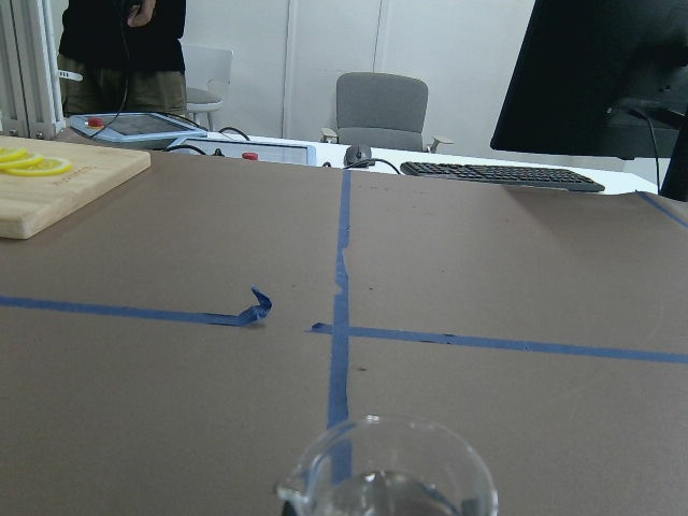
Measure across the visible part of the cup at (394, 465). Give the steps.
True span: about 7.9 cm
Edges: (297, 465), (485, 465)
Span in pixels = 485 - 297 = 188 px
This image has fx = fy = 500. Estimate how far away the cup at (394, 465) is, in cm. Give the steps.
Depth = focal length * true span / span in pixels = 500 * 7.9 / 188 = 21.0 cm
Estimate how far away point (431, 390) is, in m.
0.259
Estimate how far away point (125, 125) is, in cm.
114.3
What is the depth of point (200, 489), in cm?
18.9
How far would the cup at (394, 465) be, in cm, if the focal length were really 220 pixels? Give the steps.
Depth = focal length * true span / span in pixels = 220 * 7.9 / 188 = 9.2 cm
